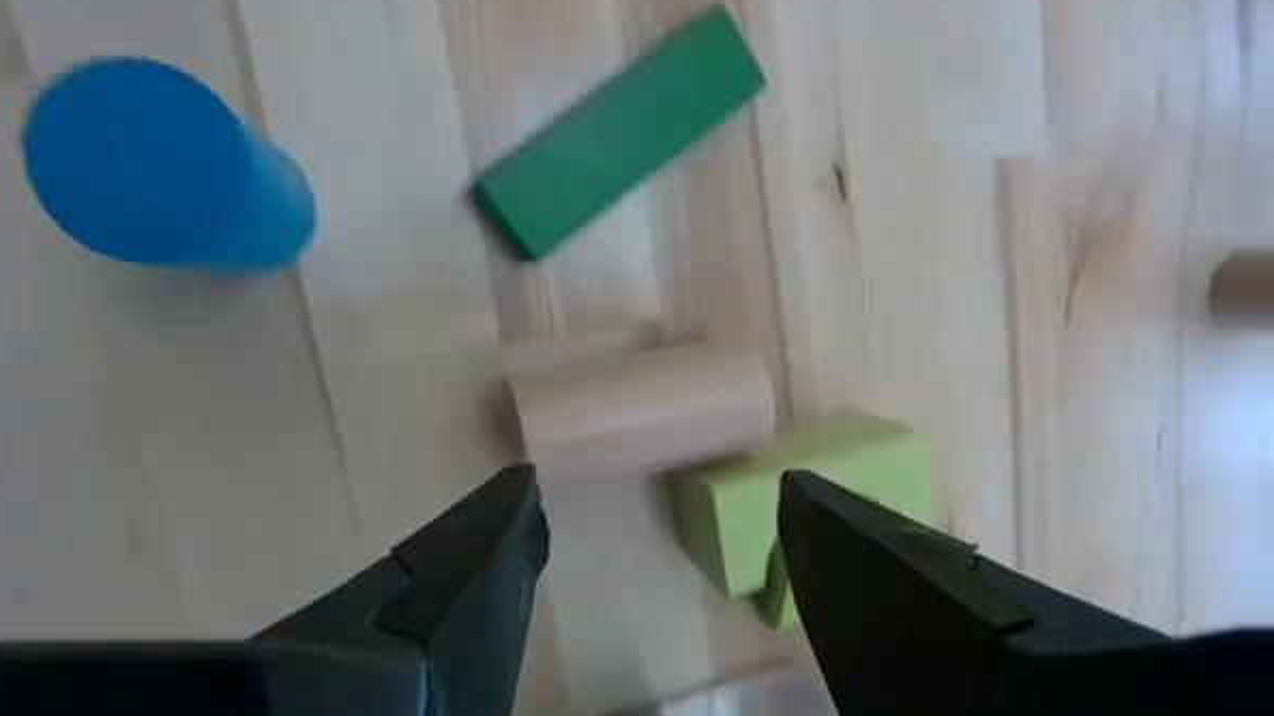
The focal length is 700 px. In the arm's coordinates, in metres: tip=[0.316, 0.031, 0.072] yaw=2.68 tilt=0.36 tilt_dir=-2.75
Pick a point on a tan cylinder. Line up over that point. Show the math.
Tan cylinder: at (638, 408)
Where the gripper would land: (595, 437)
Offset right in the picture ≈ 0.010 m
Offset up in the picture ≈ 0.007 m
Picture right, in the arm's axes = (cos(yaw), sin(yaw)) = (cos(2.68), sin(2.68)) = (-0.895, 0.445)
Picture up, in the arm's axes = (-sin(yaw), cos(yaw)) = (-0.445, -0.895)
Move = offset right × picture right + offset up × picture up = 0.010 × (-0.895, 0.445) + 0.007 × (-0.445, -0.895) = (-0.012, -0.002) m
New position = tip + move = (0.316, 0.031) + (-0.012, -0.002) = (0.304, 0.029) m
Length of the move = √((-0.012)² + (-0.002)²) = 0.012 m
Lined up before moving (within 0.02 m)? 0.012 < 0.02, so yes
